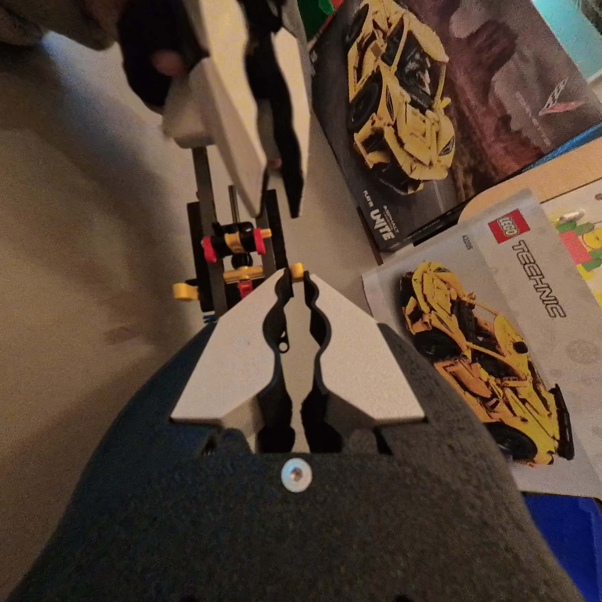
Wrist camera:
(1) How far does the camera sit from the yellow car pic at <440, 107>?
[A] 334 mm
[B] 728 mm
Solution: [A] 334 mm
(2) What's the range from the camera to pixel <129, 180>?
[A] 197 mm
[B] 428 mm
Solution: [A] 197 mm
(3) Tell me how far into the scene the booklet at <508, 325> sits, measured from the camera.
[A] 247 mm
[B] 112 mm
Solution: [A] 247 mm
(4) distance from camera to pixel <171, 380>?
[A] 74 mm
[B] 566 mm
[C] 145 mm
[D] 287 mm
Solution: [A] 74 mm
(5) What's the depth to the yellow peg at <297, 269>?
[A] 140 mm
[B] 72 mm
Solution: [A] 140 mm
